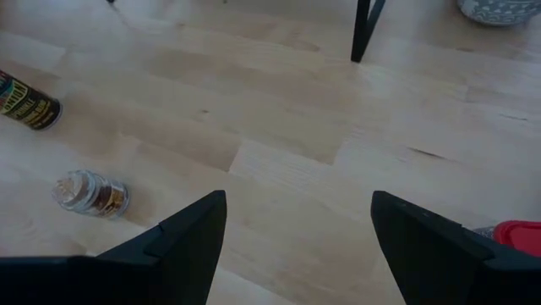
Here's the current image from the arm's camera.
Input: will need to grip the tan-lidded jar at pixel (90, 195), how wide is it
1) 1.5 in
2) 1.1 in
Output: 1
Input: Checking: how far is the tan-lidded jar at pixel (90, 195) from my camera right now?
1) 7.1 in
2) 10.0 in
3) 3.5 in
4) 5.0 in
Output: 2
